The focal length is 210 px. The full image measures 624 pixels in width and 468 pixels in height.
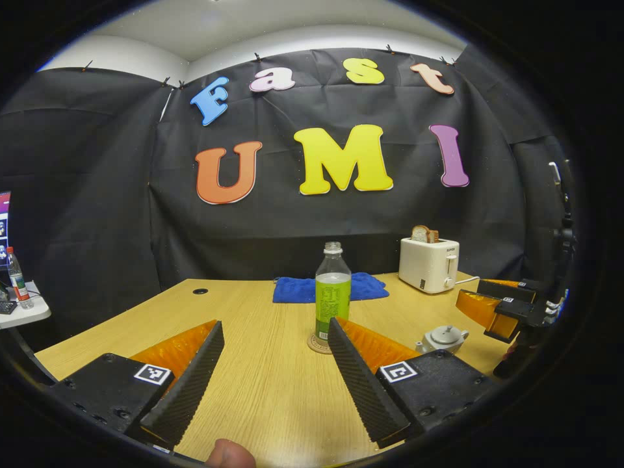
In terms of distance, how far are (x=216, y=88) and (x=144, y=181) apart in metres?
0.663

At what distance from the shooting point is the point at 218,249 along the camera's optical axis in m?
0.694

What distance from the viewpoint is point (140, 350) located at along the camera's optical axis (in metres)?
0.208

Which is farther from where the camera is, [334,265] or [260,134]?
[260,134]

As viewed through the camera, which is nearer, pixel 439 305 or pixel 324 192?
pixel 439 305

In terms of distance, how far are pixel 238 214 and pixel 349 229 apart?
1.278ft

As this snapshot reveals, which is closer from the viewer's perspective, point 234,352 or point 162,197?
point 234,352

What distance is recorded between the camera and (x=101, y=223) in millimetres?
465

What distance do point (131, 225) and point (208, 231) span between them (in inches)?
13.87

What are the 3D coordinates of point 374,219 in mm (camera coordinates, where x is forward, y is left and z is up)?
(674, -214, 56)

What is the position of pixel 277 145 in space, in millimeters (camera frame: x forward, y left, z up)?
(695, 114, 374)

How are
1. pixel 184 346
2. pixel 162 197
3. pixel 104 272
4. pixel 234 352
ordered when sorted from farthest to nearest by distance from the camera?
1. pixel 162 197
2. pixel 104 272
3. pixel 234 352
4. pixel 184 346

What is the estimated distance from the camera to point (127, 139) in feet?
1.762

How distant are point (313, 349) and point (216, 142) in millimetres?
866

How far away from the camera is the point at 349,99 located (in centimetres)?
66.5

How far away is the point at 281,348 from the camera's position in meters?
0.303

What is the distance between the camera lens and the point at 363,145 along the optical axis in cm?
66.6

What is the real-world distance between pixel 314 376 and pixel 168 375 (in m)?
0.250

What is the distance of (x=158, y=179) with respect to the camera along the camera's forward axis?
68.6cm

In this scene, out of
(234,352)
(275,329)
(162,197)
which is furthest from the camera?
(162,197)

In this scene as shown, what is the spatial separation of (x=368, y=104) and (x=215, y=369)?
3.337 ft

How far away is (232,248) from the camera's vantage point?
69.4cm

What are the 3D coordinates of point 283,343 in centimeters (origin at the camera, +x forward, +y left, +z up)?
(31.8, 4.2, -22.3)
